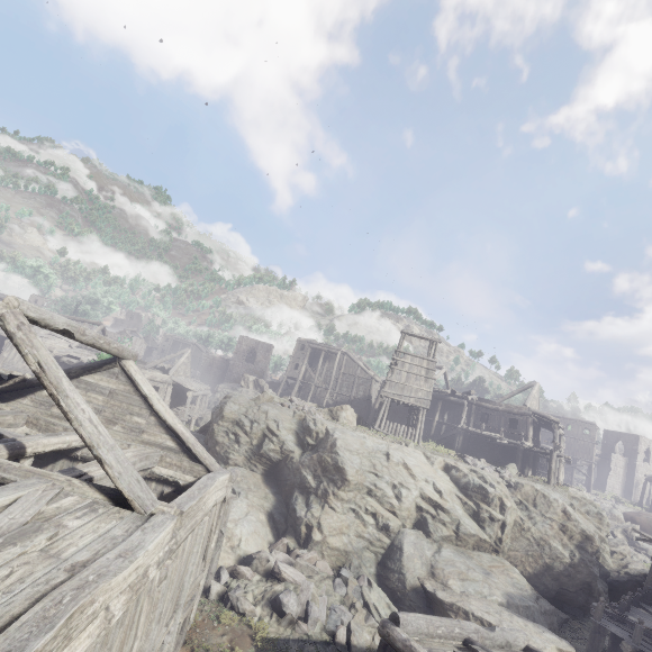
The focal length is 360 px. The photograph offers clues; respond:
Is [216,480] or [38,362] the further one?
[216,480]

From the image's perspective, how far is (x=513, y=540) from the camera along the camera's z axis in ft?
64.1

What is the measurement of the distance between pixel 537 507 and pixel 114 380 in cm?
2309

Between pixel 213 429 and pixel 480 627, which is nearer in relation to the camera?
pixel 480 627

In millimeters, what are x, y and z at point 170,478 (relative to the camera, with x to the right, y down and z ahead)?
(-4858, 4833, 11224)

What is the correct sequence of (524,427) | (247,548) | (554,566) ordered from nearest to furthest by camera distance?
(247,548), (554,566), (524,427)

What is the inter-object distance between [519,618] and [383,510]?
6.63 meters

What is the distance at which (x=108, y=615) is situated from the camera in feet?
15.3

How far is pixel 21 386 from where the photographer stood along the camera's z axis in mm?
11629

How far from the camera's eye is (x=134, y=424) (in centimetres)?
1171

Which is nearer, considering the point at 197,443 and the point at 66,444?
the point at 66,444

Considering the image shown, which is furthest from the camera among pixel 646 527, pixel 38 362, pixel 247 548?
pixel 646 527

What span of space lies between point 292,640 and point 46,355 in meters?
11.5

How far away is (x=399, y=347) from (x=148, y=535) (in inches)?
970

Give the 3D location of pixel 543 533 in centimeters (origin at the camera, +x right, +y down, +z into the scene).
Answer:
(1208, 1160, 1935)

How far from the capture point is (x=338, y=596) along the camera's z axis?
13.8 metres

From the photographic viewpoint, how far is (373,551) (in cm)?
1670

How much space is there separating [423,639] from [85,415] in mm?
9870

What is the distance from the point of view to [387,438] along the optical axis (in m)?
24.0

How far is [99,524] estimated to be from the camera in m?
6.12

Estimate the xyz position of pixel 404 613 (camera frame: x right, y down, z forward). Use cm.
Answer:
(209, 768, 929)

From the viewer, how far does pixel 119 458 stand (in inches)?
282

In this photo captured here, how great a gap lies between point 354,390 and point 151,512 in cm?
4189
